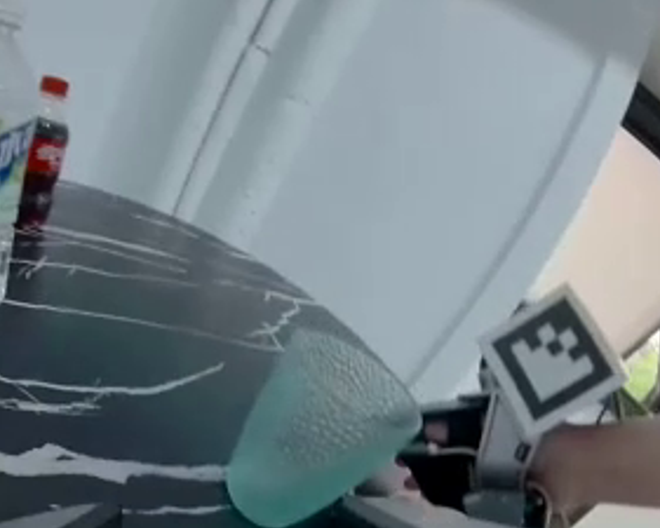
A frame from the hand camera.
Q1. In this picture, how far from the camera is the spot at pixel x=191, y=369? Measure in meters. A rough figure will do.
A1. 0.26 m

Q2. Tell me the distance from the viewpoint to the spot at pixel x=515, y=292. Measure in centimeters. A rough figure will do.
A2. 90 cm

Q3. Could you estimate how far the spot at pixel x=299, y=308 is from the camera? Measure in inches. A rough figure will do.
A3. 22 in

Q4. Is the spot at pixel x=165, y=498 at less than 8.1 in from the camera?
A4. Yes

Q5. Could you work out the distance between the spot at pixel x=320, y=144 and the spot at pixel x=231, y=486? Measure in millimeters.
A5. 800 mm

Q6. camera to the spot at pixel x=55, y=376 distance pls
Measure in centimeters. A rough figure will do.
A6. 16 cm

